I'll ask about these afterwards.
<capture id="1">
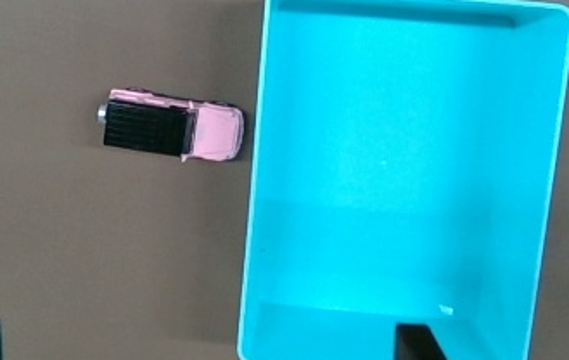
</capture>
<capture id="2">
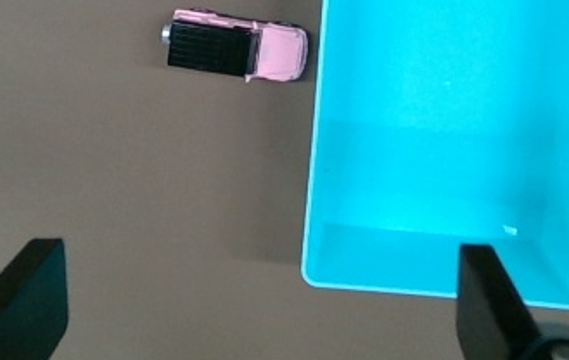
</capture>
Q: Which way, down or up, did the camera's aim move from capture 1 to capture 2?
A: down
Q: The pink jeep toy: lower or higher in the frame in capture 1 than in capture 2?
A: lower
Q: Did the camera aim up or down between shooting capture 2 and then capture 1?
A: up
